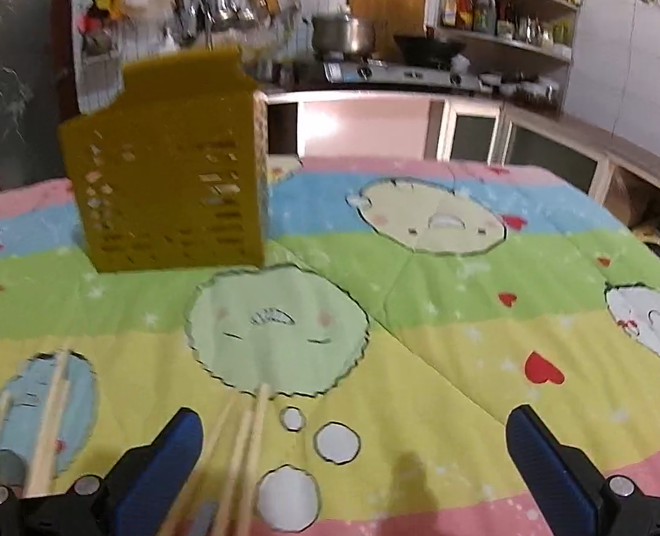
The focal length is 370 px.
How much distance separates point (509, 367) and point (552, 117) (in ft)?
5.04

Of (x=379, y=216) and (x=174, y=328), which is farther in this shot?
(x=379, y=216)

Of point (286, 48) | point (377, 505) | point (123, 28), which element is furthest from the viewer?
point (286, 48)

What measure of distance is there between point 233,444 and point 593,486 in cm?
15.0

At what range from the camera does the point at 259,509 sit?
0.13m

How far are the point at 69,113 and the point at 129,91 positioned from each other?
142.5 cm

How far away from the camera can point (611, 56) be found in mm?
1193

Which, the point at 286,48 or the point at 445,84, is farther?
the point at 286,48

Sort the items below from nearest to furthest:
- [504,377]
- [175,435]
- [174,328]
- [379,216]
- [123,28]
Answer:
1. [175,435]
2. [504,377]
3. [174,328]
4. [379,216]
5. [123,28]

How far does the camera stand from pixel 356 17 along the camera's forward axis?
3.711 feet

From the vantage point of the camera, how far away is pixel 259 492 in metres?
0.14

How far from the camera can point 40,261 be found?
27.8cm

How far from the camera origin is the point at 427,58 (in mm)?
1314

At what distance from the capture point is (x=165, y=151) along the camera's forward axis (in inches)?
8.84

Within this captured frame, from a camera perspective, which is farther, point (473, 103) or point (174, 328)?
point (473, 103)

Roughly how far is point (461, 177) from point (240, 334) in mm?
329

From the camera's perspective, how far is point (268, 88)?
1.15 m

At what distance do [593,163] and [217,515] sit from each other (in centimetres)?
144.1

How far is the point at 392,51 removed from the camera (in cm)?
144.4

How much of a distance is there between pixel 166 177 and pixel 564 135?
4.593ft

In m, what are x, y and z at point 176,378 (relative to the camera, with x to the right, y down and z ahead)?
(-0.086, 0.060, 0.185)

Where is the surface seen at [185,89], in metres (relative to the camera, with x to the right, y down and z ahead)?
(-0.121, -0.151, 0.267)

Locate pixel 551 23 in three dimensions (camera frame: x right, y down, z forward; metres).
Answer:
(1.129, -1.339, 1.371)
